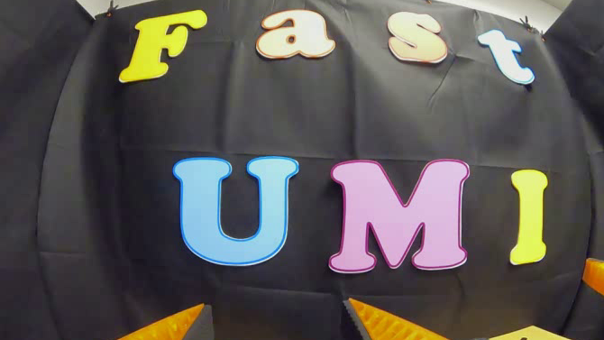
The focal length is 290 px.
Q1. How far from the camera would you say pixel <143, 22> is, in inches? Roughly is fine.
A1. 33 in.

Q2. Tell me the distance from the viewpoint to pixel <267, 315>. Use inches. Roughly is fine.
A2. 27 in from the camera.

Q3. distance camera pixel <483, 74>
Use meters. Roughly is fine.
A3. Pixel <483, 74> sits about 0.71 m away.

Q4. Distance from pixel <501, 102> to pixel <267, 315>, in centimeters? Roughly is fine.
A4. approx 96 cm

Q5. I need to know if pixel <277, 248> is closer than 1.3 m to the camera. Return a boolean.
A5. True

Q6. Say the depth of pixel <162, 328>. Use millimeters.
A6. 103 mm or so.

